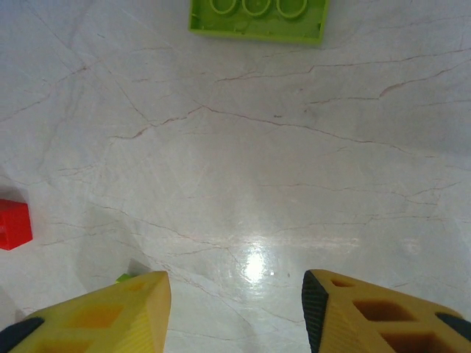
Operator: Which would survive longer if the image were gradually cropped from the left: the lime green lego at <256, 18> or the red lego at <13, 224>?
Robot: The lime green lego
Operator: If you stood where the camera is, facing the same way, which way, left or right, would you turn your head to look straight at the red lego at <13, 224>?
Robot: Left
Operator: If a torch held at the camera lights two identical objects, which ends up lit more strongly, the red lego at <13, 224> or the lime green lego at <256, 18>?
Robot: The lime green lego
